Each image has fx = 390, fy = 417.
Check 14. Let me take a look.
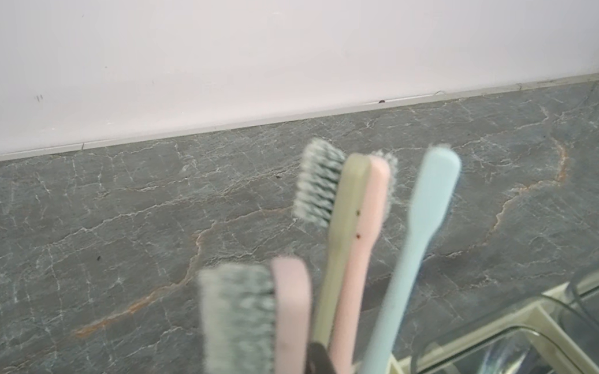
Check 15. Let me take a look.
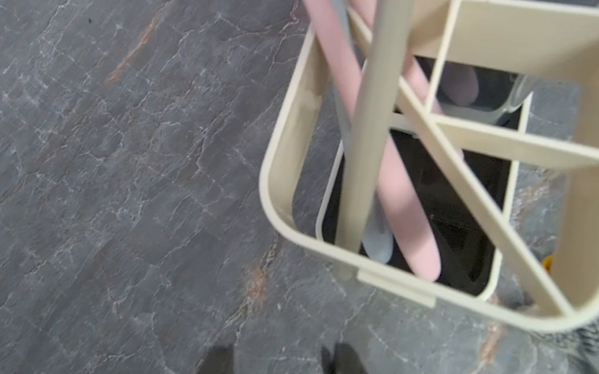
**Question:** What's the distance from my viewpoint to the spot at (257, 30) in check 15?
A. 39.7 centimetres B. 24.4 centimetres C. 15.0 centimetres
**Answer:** B. 24.4 centimetres

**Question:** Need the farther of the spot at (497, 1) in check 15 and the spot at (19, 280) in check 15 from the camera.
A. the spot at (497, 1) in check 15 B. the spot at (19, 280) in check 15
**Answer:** B. the spot at (19, 280) in check 15

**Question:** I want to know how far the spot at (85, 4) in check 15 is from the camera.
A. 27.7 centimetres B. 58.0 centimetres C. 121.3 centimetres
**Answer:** A. 27.7 centimetres

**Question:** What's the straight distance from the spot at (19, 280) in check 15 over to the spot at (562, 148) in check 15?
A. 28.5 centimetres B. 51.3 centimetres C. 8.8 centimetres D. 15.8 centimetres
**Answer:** A. 28.5 centimetres

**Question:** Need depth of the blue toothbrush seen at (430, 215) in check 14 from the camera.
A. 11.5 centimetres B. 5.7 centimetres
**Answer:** A. 11.5 centimetres

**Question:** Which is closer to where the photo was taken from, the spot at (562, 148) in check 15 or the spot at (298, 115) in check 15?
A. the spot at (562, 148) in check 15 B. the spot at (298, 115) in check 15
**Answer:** A. the spot at (562, 148) in check 15

